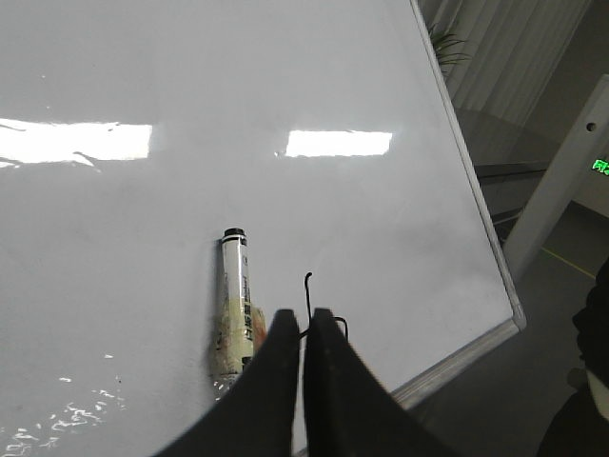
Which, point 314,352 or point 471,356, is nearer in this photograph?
point 314,352

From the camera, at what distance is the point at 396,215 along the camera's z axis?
0.47 metres

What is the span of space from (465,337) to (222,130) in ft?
1.08

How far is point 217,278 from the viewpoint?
300 mm

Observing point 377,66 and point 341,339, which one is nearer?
point 341,339

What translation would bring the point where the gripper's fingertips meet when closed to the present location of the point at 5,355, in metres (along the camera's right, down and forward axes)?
(-0.134, 0.032, 0.095)

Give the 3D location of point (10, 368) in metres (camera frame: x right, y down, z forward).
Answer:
(-0.132, 0.071, 0.212)

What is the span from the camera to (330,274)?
37.5 cm

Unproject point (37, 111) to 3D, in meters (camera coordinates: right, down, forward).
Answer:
(-0.142, -0.052, 0.252)

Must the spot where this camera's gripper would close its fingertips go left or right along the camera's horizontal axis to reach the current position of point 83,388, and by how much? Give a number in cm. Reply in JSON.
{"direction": "left", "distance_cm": 10.7}

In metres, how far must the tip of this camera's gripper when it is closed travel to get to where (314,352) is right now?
0.03

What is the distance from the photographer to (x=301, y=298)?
0.35m

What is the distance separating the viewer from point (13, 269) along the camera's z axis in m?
0.22

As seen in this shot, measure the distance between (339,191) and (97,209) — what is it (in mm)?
212

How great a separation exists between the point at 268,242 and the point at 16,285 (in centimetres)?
16.0

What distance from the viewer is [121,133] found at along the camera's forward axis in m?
0.28

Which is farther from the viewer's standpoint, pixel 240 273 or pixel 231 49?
pixel 231 49

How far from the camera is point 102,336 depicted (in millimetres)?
242

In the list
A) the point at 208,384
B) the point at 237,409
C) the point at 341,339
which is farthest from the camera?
the point at 208,384

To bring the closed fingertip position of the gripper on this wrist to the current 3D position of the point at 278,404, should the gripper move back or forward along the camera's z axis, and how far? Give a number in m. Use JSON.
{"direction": "back", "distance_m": 0.043}

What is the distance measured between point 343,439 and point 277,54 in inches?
15.12

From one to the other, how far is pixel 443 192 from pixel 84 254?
414 millimetres

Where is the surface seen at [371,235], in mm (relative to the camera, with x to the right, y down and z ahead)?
(61, 24, 428)

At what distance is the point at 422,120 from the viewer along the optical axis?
56.9cm

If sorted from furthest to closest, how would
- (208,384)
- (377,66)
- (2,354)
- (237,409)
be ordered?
(377,66) → (208,384) → (2,354) → (237,409)

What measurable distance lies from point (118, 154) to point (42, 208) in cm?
5.4

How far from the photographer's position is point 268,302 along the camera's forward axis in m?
0.32
